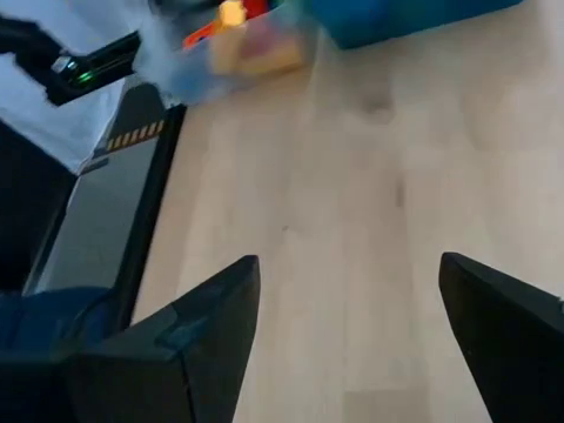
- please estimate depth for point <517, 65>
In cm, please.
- Approximately 26 cm
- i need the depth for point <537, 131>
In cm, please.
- Approximately 23 cm
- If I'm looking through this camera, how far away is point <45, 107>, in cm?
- Approximately 196 cm
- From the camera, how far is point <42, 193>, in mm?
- Approximately 1896 mm
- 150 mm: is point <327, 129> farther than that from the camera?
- Yep
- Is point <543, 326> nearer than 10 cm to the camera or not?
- Yep
